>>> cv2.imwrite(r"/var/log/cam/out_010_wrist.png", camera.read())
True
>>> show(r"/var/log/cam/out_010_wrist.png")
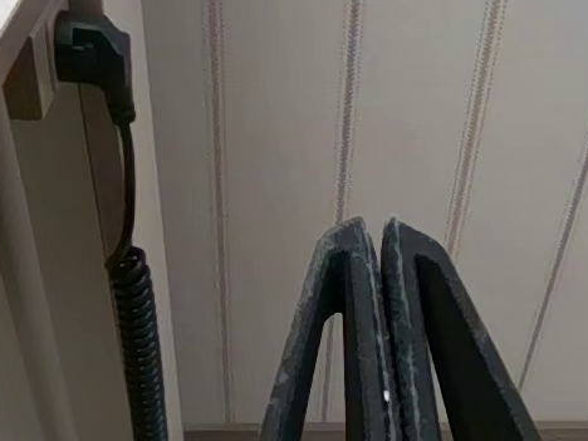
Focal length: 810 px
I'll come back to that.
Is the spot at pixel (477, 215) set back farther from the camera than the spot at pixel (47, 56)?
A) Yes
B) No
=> A
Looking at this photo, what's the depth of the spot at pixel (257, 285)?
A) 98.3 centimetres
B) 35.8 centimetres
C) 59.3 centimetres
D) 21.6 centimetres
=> A
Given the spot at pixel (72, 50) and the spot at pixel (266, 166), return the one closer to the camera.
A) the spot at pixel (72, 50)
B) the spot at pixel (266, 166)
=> A
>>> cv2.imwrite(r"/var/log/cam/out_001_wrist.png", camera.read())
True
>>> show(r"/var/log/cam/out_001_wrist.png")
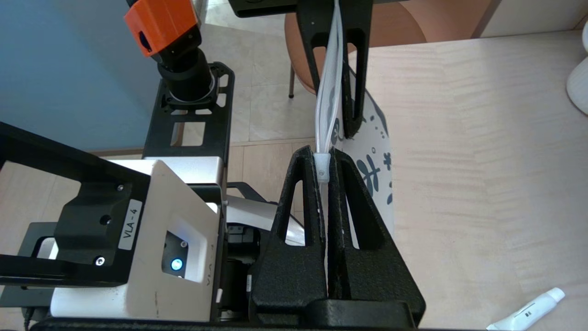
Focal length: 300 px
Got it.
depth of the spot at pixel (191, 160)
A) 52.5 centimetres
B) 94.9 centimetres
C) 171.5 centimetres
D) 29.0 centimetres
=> A
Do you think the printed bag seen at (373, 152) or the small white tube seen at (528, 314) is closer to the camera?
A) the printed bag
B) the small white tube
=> A
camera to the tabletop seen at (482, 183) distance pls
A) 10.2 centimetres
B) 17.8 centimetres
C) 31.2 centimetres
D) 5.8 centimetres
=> C
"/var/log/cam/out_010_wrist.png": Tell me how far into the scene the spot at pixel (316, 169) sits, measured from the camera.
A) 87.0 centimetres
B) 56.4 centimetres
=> A
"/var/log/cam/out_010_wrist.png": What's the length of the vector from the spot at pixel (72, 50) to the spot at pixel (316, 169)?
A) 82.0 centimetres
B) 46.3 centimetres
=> B
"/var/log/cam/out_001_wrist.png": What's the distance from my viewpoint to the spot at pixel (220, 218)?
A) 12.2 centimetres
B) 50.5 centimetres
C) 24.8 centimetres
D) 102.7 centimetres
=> B
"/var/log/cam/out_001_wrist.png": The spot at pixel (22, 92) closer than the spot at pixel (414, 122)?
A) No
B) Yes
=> A
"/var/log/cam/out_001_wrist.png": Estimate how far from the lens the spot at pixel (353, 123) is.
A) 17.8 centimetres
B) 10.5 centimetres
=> A
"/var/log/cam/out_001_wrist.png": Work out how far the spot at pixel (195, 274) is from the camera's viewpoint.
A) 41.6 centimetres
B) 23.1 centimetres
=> A
